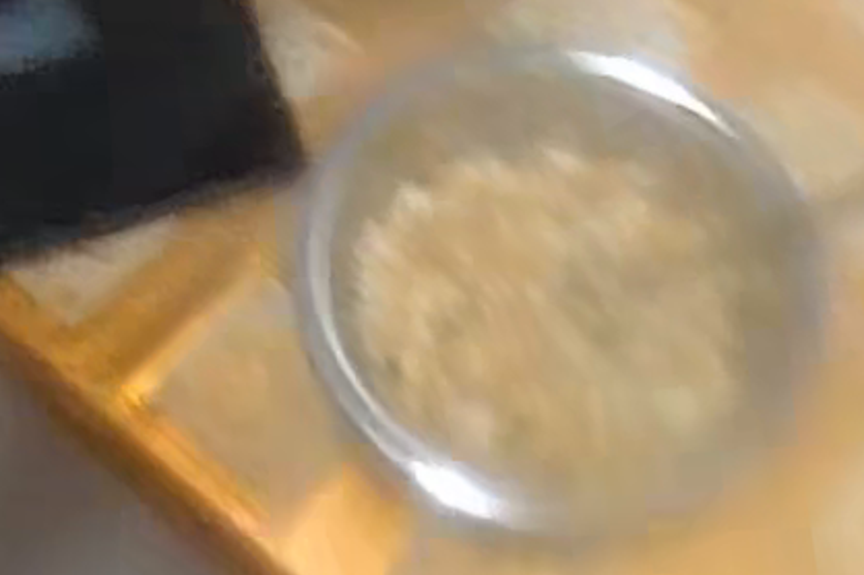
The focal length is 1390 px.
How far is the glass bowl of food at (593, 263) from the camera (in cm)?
57.9
